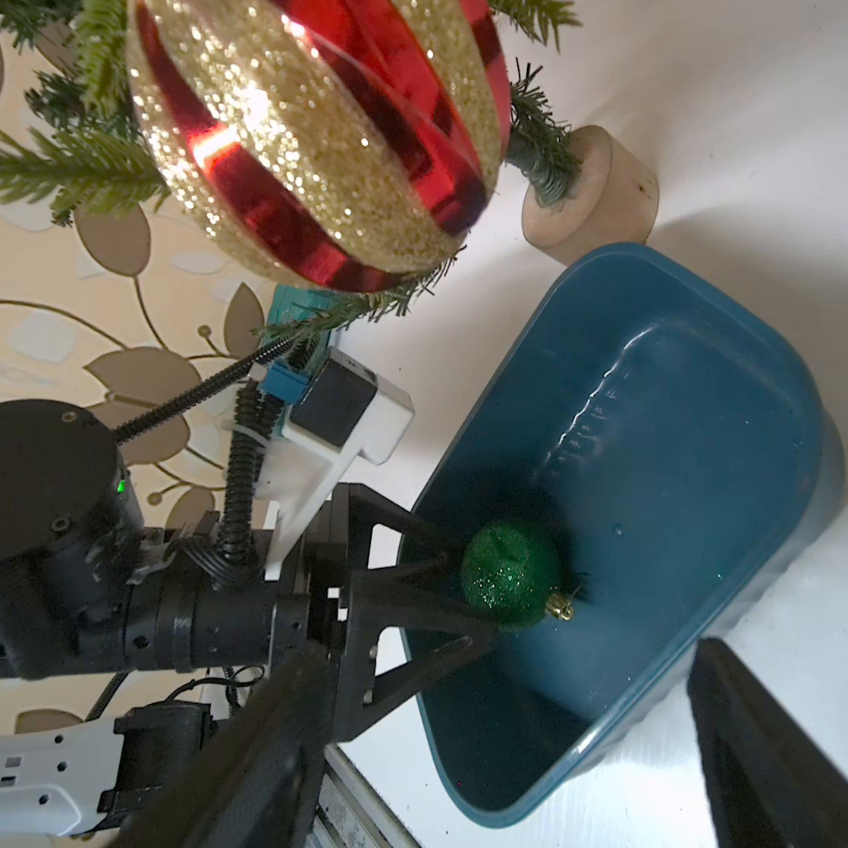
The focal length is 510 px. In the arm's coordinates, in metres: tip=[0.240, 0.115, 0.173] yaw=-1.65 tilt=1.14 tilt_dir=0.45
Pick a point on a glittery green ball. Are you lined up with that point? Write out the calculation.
Glittery green ball: pixel (513, 565)
Going straight down, the gripper lands at: (823, 658)
Error right in the picture ≈ -0.139 m
Error up in the picture ≈ 0.041 m
Picture right, in the arm's axes = (cos(yaw), sin(yaw)) = (cos(-1.65), sin(-1.65)) = (-0.079, -0.997)
Picture up, in the arm's axes = (-sin(yaw), cos(yaw)) = (0.997, -0.079)
Move = error right · picture right + error up · picture up = -0.139 · (-0.079, -0.997) + 0.041 · (0.997, -0.079) = (0.052, 0.135) m
Goal = tip + move = (0.240, 0.115) + (0.052, 0.135) = (0.292, 0.250) m
Length of the move = √(0.052² + 0.135²) = 0.145 m
Lined up (within 0.02 m)? 0.145 ≥ 0.02, so no
